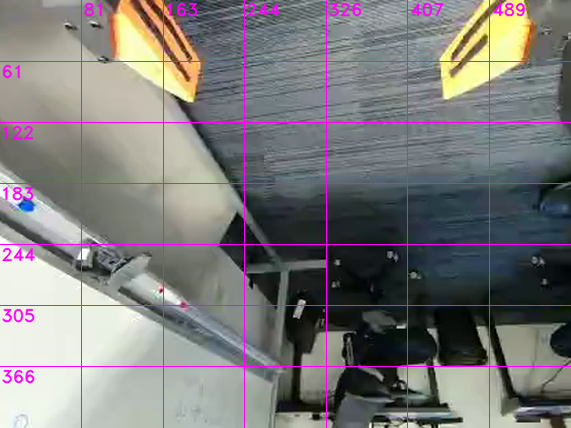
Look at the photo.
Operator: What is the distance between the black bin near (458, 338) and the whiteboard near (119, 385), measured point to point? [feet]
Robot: 8.8
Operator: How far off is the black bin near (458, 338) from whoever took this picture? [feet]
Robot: 9.1
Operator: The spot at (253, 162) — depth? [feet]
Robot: 5.0
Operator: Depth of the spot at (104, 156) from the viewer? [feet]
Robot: 3.4
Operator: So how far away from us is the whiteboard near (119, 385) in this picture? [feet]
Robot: 3.0
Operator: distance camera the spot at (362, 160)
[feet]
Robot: 4.7
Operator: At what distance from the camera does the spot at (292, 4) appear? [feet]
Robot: 3.0
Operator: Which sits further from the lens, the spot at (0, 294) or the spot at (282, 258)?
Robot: spot at (282, 258)
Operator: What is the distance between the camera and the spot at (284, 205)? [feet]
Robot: 5.8
